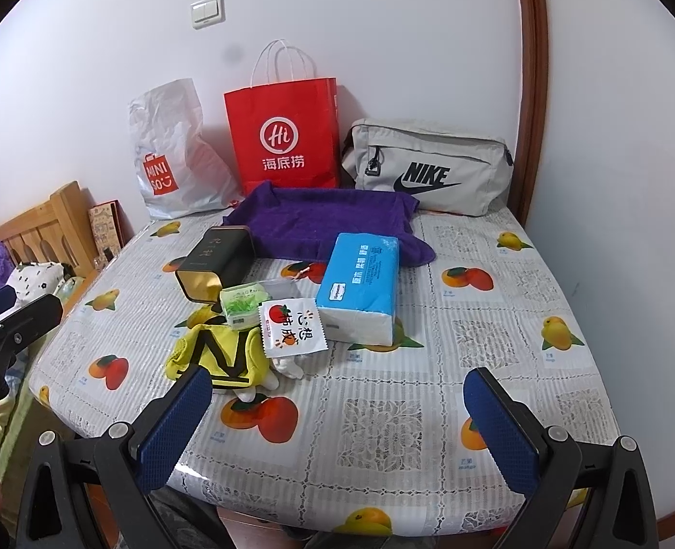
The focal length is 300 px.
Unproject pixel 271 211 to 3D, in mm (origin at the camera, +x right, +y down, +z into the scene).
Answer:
(-142, -136, 622)

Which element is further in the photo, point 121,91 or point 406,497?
point 121,91

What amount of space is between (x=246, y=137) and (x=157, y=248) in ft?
1.028

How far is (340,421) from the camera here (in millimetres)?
267

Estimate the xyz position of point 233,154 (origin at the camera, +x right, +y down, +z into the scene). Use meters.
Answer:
(-0.277, -0.320, 0.711)

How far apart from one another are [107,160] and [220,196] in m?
0.546

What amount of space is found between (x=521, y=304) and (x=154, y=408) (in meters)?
0.442

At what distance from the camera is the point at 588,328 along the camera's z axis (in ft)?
1.457

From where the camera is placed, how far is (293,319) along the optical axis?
0.300m

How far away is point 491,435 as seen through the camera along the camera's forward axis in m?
0.078

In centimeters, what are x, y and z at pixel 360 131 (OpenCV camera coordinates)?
(4.9, -30.4, 57.9)

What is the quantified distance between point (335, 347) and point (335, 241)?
0.176m

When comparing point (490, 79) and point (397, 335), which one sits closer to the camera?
point (397, 335)

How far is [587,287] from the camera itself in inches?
18.02

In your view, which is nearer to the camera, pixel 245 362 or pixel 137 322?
pixel 245 362

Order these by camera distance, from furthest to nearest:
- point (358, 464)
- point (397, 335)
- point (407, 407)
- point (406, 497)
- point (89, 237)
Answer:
point (89, 237), point (397, 335), point (407, 407), point (358, 464), point (406, 497)

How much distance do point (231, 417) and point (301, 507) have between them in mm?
120

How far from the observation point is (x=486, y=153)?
53.5cm

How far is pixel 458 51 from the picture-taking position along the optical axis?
0.522 m

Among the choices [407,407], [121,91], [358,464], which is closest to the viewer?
[358,464]

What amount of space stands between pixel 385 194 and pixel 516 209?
1.414ft

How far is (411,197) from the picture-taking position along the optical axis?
56.6cm

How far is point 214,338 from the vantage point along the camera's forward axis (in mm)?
302
